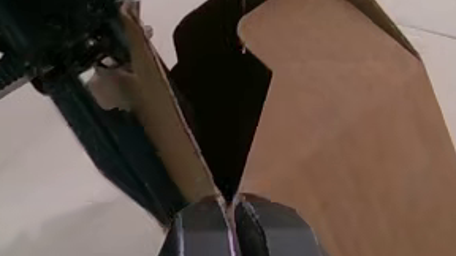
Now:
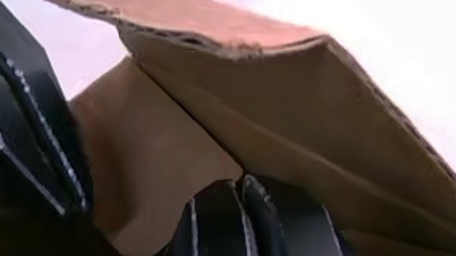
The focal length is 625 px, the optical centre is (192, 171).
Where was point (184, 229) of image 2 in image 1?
on the gripper
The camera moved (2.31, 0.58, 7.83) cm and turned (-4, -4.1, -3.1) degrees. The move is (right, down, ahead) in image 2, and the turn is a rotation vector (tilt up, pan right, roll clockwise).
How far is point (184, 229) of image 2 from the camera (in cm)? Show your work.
In image 1: it moves with the camera, so can't triangulate
Depth ~ 7.8 cm
